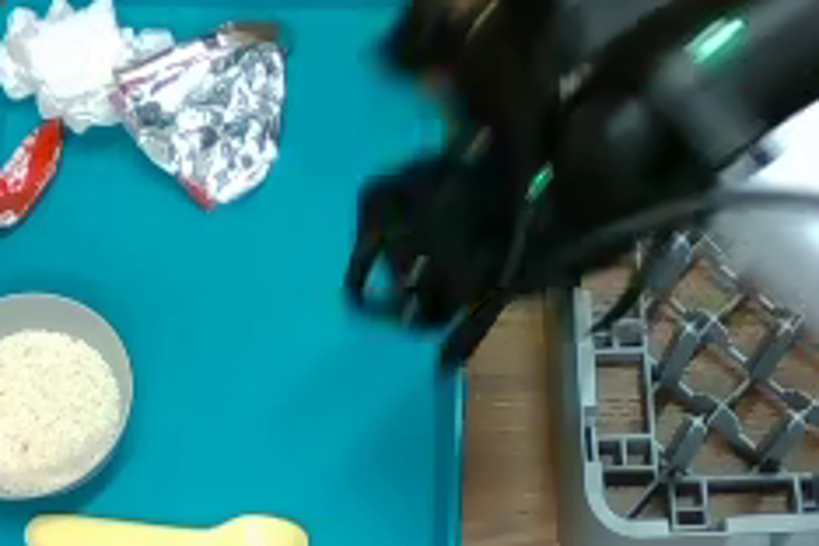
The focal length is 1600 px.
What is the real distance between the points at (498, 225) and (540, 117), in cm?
4.8
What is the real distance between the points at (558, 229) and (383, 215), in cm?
7.6
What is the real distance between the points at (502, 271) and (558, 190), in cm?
5.4
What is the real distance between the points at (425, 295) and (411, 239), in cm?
2.4
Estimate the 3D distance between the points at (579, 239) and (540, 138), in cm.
4.3
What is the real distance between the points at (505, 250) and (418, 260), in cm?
3.7
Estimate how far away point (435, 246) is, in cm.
63.3
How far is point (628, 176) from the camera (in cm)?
50.7
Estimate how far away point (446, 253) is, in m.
0.634
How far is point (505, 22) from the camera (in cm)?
58.5
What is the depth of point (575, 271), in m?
0.665
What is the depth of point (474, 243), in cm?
64.3
